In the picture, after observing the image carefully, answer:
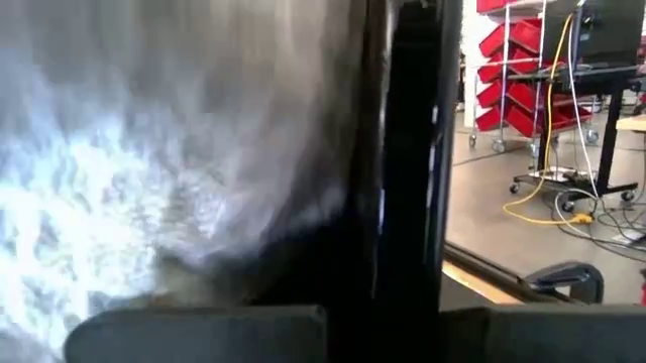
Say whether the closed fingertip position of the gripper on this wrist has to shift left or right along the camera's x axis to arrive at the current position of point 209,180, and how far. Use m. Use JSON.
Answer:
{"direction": "left", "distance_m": 0.033}

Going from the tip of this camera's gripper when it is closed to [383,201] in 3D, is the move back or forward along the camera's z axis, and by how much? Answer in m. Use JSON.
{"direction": "back", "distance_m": 0.046}

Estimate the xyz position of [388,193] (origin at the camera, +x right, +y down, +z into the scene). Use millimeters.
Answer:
(13, 2, 63)

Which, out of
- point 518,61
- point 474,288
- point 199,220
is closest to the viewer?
point 199,220

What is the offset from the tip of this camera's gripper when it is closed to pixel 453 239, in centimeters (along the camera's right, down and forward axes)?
(83.8, 34.7, 195.5)

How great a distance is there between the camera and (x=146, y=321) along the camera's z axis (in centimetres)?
3.3

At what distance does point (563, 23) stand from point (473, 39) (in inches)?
63.35

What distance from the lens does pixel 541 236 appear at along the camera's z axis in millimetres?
2002

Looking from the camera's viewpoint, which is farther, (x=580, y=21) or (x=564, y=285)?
(x=580, y=21)

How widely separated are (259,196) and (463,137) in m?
4.795

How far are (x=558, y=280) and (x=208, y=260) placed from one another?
0.391 meters

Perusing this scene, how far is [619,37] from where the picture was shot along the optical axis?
1.964 meters

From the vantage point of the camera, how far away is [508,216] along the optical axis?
2.306 m

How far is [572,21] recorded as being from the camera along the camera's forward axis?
80.28 inches

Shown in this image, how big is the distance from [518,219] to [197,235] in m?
2.598

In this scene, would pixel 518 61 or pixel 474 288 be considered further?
pixel 518 61

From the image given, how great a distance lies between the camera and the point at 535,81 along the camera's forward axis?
2.412m

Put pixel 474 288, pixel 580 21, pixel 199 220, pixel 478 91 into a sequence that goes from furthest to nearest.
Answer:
1. pixel 478 91
2. pixel 580 21
3. pixel 474 288
4. pixel 199 220

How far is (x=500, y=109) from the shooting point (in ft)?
12.285

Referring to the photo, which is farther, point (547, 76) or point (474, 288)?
point (547, 76)

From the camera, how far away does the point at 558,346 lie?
0.035 metres

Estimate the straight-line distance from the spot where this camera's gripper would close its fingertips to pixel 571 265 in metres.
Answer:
0.352

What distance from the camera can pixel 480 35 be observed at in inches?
146.99

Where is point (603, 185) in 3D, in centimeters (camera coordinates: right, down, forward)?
(199.7, 2.3, 227.9)

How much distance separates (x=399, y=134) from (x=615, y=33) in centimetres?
275.1

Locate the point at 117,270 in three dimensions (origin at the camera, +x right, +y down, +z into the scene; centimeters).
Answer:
(-4.3, 1.9, 6.8)

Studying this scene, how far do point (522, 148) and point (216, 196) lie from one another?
4.523 m
